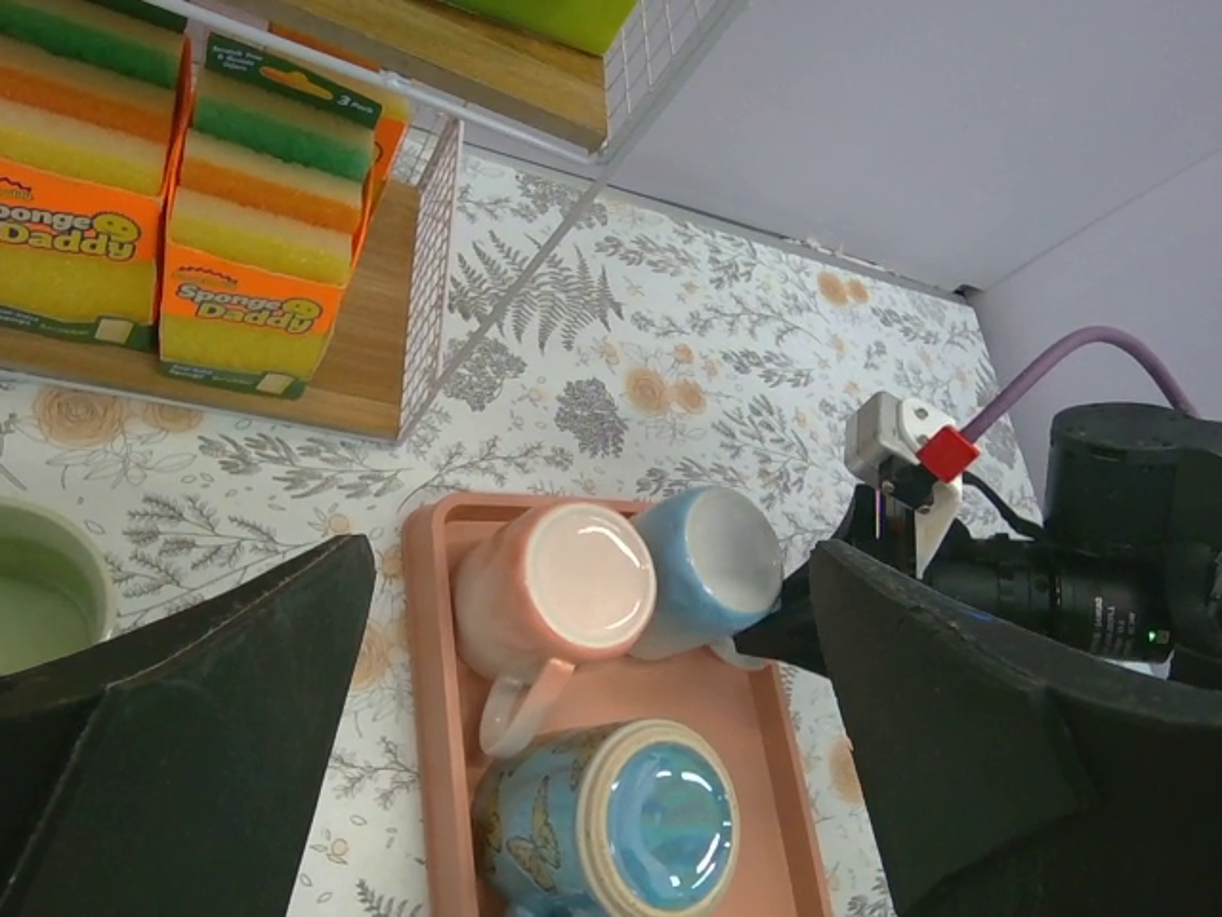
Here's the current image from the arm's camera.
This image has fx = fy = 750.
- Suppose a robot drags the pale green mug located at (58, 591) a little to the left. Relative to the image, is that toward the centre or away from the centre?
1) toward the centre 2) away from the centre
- 2)
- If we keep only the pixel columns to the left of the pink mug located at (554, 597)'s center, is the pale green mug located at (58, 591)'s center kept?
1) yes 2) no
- 1)
